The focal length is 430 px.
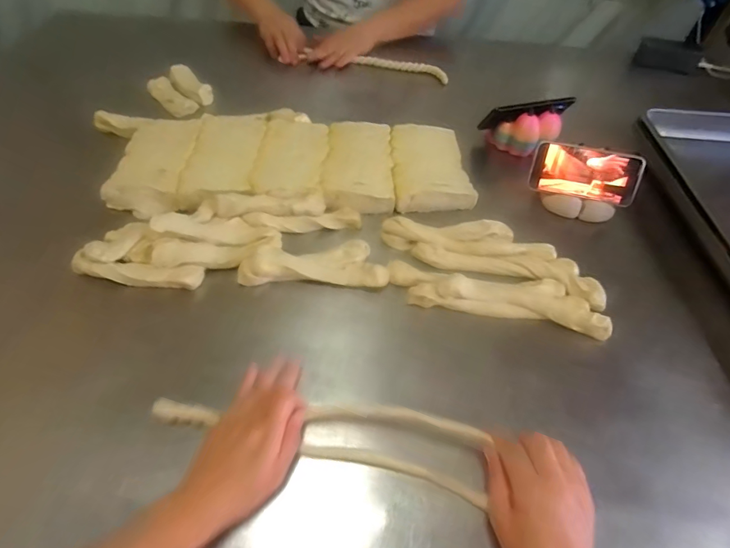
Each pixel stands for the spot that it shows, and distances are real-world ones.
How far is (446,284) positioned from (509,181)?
1.147ft

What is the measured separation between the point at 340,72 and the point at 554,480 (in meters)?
0.902

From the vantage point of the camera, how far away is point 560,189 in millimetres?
668

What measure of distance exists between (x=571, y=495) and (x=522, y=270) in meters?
0.296

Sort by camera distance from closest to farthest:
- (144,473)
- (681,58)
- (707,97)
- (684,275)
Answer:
(144,473)
(684,275)
(681,58)
(707,97)

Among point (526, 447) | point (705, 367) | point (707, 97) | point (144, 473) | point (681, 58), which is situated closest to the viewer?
point (526, 447)

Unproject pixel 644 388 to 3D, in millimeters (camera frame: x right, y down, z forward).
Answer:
(317, 130, 491)

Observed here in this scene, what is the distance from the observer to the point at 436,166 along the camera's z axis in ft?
2.262

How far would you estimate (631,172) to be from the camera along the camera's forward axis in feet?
2.144

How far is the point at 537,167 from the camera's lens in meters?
0.670

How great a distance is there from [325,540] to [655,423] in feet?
1.173

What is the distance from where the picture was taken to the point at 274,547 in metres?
0.381

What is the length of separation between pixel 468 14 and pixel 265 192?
1.270m

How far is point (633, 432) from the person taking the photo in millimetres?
452

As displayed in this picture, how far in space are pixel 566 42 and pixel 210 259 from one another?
1624 mm

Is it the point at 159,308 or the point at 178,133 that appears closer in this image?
the point at 159,308

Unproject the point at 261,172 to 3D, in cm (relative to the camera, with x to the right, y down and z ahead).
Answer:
(-15.3, -15.1, 64.4)

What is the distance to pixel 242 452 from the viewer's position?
1.228ft

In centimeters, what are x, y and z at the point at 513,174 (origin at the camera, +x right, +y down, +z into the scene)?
(27.0, -18.0, 78.8)

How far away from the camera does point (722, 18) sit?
1268 millimetres

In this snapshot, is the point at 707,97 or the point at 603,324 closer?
the point at 603,324

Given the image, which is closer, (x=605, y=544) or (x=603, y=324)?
(x=605, y=544)

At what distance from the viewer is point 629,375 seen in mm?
505
